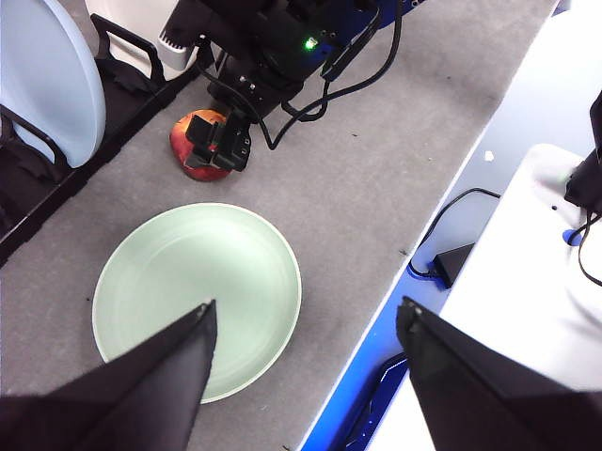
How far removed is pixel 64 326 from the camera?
17.26 inches

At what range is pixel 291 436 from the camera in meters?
0.384

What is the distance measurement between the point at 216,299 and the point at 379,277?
0.168 m

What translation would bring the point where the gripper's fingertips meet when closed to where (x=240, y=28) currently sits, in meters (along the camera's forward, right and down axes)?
(0.184, -0.050, -0.173)

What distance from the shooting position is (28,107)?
0.481m

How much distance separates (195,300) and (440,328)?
14.17 inches

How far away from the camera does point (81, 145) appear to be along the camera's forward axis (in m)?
0.465

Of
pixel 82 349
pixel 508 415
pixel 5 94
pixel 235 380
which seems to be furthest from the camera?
pixel 5 94

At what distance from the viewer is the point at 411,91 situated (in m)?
0.551

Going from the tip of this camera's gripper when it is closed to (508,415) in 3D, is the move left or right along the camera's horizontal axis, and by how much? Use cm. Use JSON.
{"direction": "right", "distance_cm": 3.5}

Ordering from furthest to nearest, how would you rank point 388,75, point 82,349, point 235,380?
1. point 388,75
2. point 82,349
3. point 235,380

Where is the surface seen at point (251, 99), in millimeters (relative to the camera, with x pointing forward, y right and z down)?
(389, -51, -116)

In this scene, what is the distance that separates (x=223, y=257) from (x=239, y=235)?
0.096ft

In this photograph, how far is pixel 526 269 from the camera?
45.4cm

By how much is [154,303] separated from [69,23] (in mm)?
267

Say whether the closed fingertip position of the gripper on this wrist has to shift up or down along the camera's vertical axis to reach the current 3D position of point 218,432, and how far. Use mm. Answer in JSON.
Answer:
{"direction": "down", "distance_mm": 160}

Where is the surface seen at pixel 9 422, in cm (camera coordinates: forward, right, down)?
(5.3, -3.7, 2.4)

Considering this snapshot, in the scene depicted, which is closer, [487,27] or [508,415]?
[508,415]

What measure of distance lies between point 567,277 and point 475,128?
0.655 ft

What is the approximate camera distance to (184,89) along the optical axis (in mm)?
560

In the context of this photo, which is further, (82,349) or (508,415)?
(82,349)

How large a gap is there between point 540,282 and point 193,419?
432 millimetres

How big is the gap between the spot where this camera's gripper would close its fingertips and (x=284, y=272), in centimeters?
30.5

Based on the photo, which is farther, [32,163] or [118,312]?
[32,163]

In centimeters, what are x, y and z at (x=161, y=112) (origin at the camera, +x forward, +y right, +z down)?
(54.4, -18.6, -14.5)

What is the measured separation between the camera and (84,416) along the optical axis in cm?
6.8

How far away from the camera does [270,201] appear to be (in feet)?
1.600
